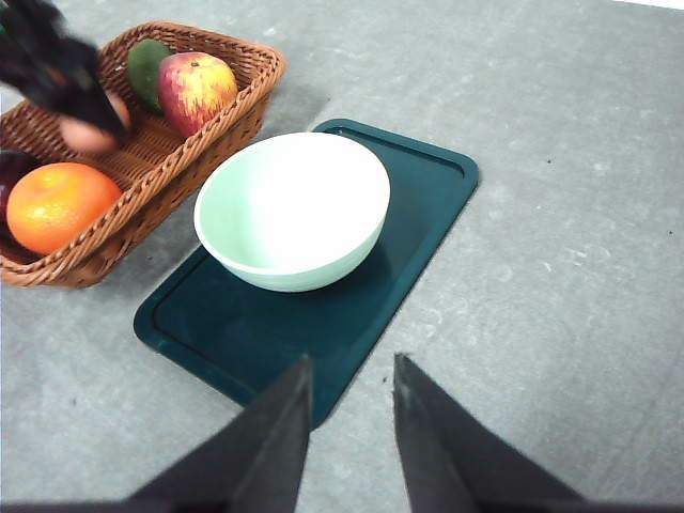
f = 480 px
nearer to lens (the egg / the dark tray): the dark tray
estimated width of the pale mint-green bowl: 5 inches
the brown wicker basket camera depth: 14 inches
